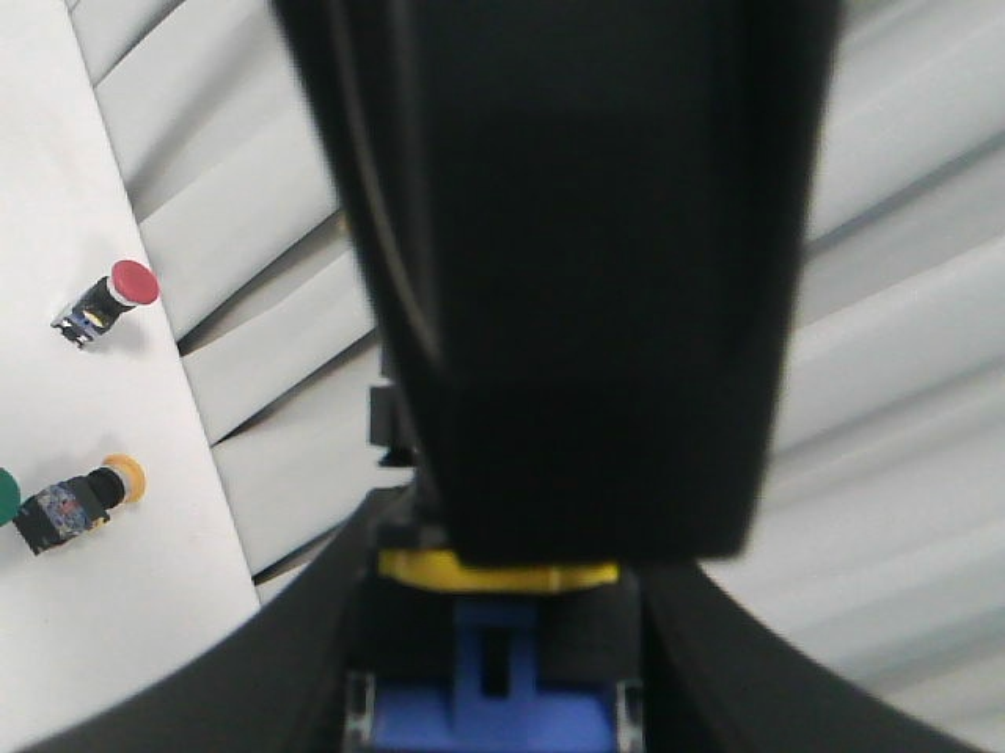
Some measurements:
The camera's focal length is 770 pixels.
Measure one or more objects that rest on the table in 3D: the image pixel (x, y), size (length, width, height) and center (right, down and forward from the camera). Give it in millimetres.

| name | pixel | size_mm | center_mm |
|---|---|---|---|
| bottle with orange cap | [58, 513] | [74, 38, 36] | [-291, 88, 537] |

